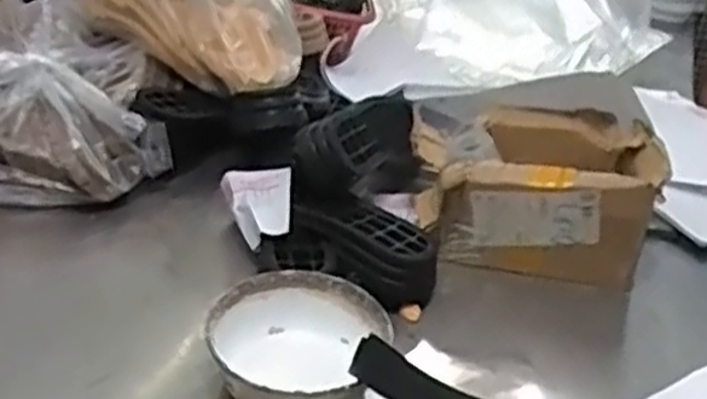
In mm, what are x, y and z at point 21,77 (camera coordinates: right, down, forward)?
(-389, -142, 980)

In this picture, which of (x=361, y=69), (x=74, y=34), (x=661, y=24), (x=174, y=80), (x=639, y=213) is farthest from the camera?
(x=661, y=24)

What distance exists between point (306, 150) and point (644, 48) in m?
0.827

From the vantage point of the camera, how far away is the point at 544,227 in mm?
866

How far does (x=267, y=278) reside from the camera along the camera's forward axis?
77.4cm

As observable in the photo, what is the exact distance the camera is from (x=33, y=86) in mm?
973

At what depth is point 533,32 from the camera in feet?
4.912

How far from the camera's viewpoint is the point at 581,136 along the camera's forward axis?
0.951m

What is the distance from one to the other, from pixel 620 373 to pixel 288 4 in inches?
29.13

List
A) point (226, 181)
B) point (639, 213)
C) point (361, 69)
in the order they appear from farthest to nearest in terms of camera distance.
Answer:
point (361, 69)
point (226, 181)
point (639, 213)

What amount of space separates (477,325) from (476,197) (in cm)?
12.7

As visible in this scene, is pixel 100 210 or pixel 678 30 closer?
pixel 100 210

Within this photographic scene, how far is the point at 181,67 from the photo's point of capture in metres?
1.154

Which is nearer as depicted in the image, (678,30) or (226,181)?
(226,181)

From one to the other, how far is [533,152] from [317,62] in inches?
17.67

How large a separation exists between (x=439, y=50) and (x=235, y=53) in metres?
0.427

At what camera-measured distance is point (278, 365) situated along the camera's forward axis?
0.761 m

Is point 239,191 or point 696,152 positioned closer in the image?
point 239,191

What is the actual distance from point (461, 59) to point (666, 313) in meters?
0.653

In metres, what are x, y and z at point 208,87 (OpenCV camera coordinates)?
(-0.202, -0.156, 1.177)

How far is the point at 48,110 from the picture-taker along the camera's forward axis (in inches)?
38.29

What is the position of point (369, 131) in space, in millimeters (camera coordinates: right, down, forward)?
(18, -77, 962)

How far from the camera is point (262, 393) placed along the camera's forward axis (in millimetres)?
663
